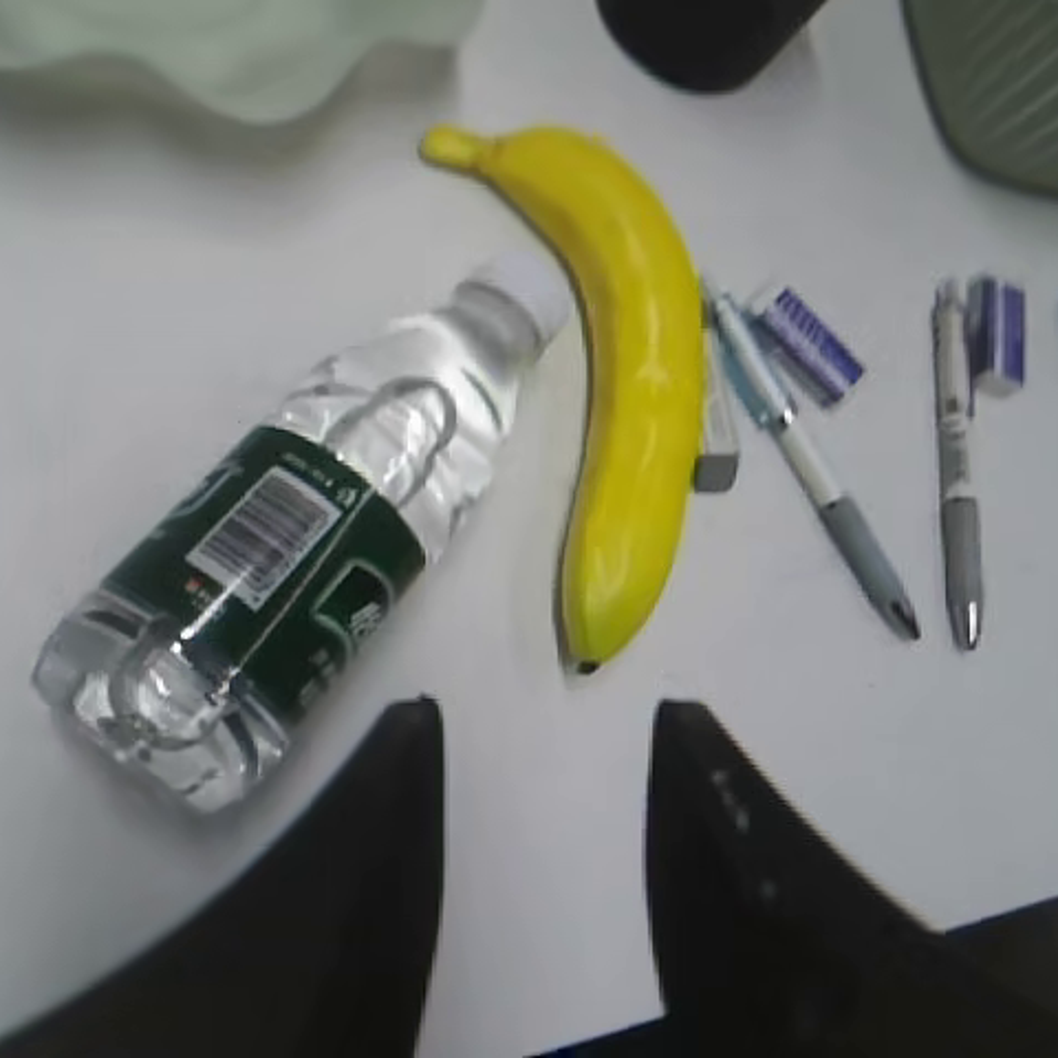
In reality, the bottle seen at <206, 644> is 0.06 m wide.
